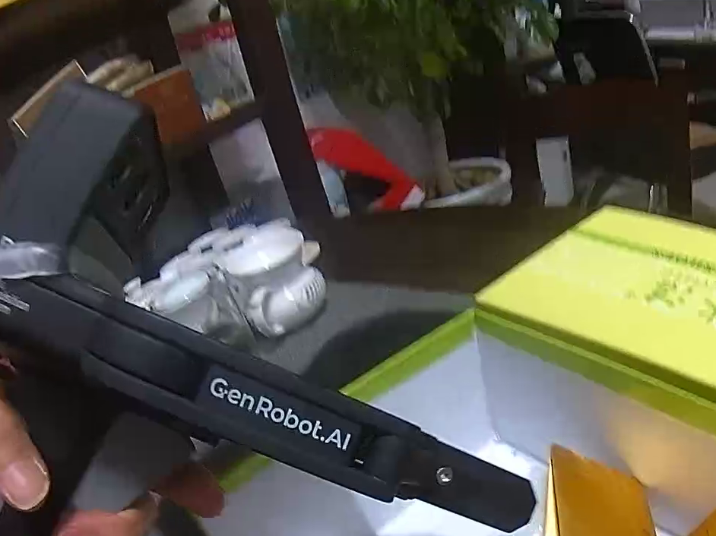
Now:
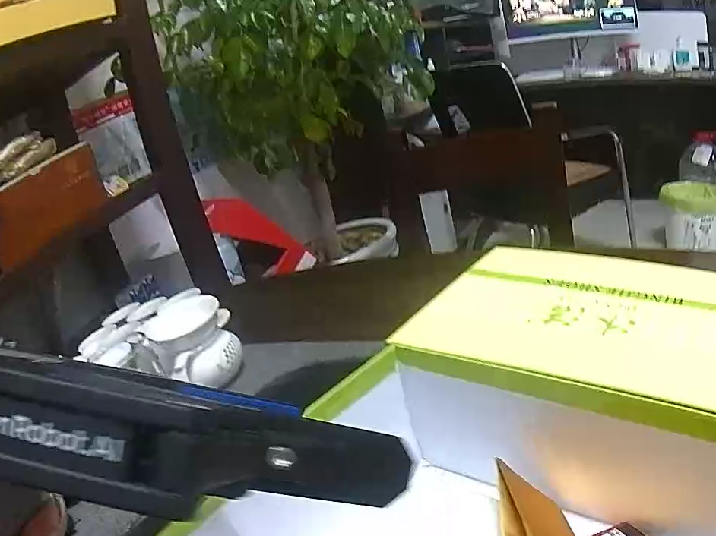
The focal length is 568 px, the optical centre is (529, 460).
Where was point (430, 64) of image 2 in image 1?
[557, 10]
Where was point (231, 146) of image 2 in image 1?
[343, 76]
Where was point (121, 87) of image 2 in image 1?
[226, 13]
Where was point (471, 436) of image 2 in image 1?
[547, 419]
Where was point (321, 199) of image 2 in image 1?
[435, 135]
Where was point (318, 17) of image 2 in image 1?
out of view
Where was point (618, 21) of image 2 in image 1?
out of view
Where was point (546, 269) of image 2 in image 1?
[657, 238]
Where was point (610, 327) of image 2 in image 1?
out of view
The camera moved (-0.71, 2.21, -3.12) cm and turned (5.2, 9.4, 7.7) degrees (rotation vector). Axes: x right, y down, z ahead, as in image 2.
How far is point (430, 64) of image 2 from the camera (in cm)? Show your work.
In image 1: (557, 10)
Lens distortion: too large to triangulate
Estimated depth ≈ 169.7 cm
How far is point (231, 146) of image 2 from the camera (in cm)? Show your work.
In image 1: (343, 76)
Lens distortion: too large to triangulate
Estimated depth ≈ 107.6 cm
